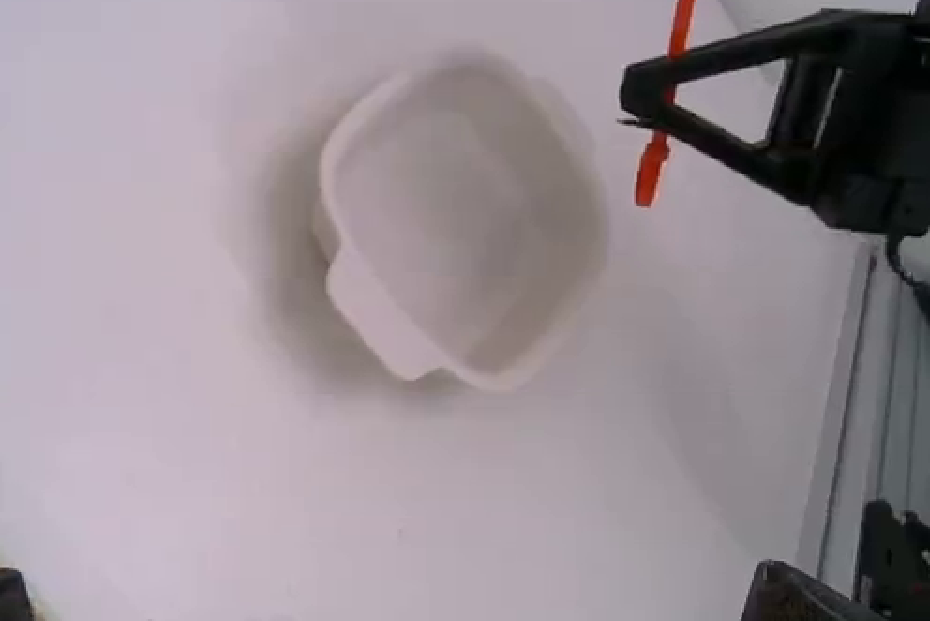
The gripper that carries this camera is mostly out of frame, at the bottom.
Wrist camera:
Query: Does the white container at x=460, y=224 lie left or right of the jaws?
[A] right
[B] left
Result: A
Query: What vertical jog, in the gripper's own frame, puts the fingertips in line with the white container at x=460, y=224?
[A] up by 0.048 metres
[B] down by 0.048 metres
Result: B
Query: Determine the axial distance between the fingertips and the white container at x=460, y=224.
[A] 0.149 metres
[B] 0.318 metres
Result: B
